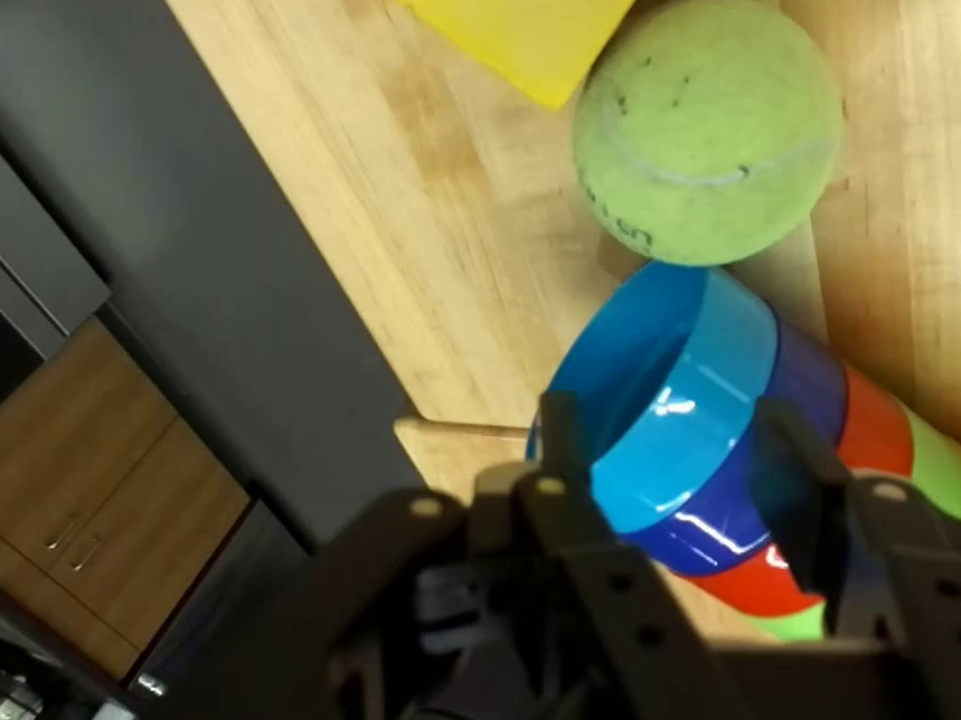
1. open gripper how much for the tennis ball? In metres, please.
0.060 metres
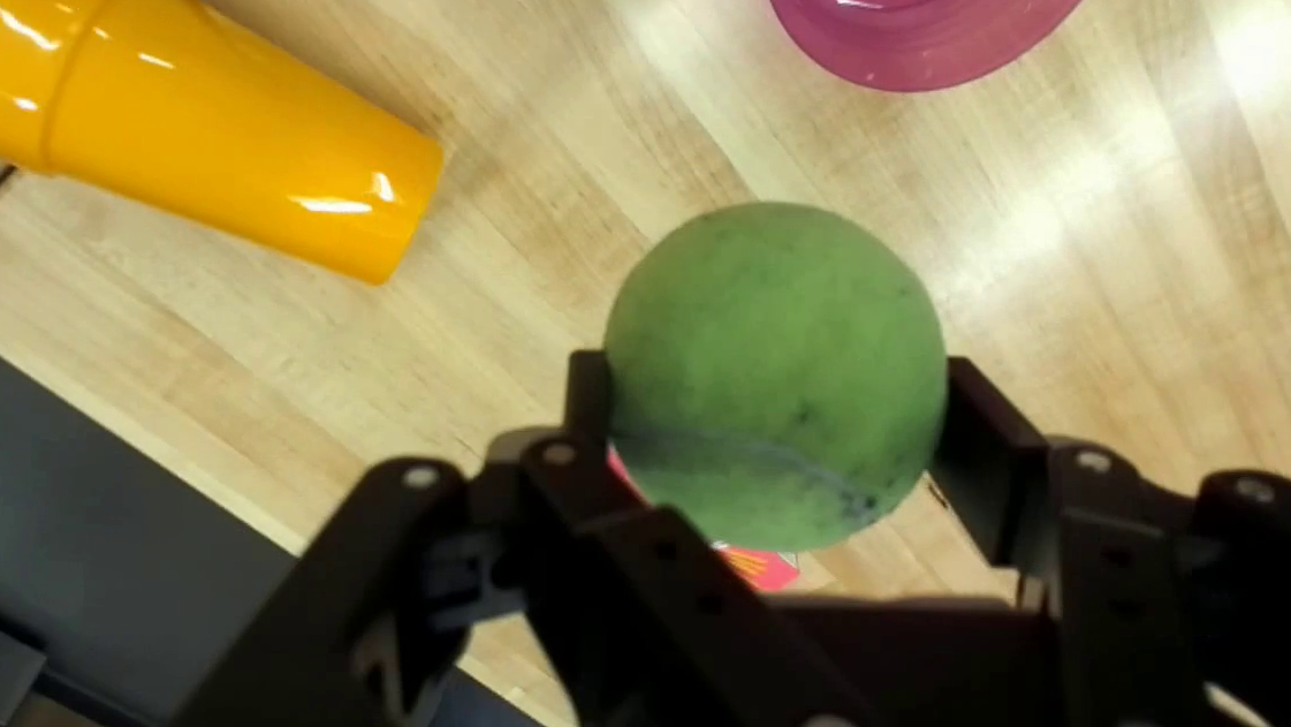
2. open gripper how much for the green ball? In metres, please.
0.059 metres
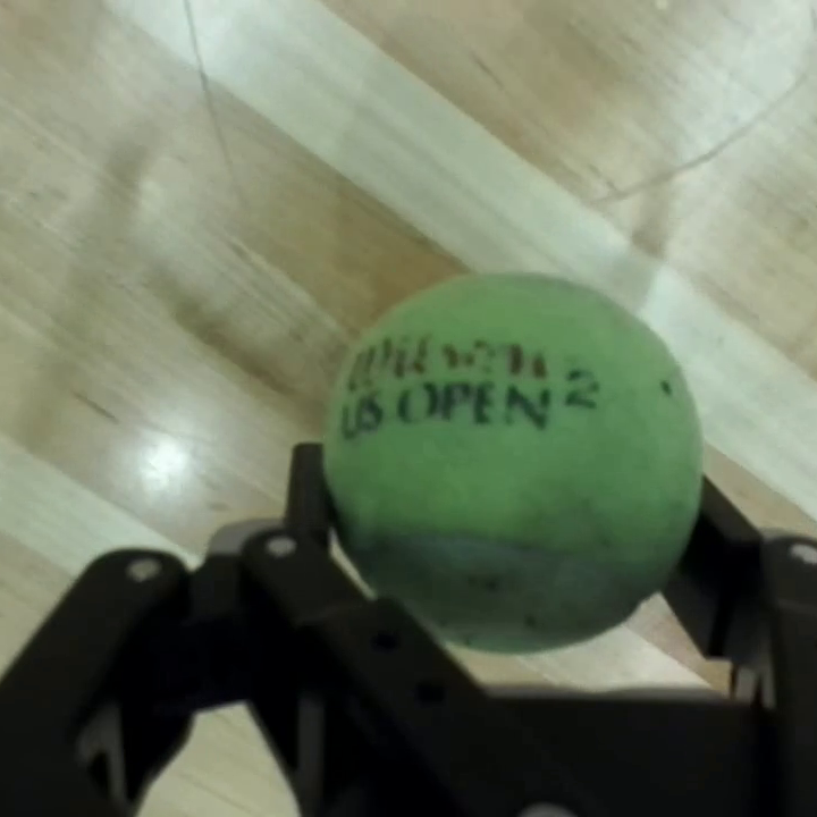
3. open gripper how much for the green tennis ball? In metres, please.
0.059 metres
